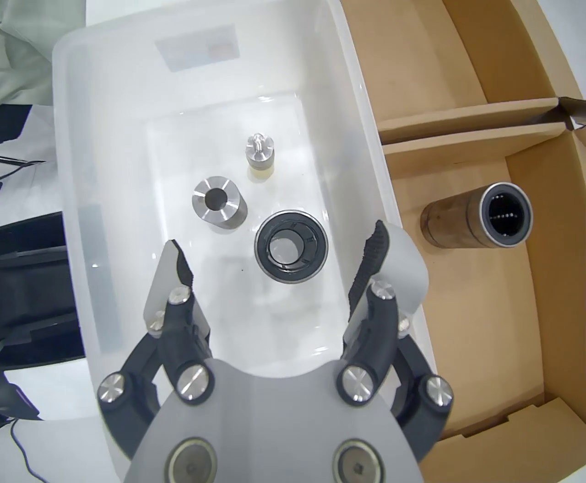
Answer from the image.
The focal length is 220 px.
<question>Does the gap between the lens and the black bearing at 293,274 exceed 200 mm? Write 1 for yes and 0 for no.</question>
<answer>0</answer>
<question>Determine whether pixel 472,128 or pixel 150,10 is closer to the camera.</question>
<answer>Pixel 150,10</answer>
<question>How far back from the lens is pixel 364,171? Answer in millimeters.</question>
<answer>142 mm</answer>
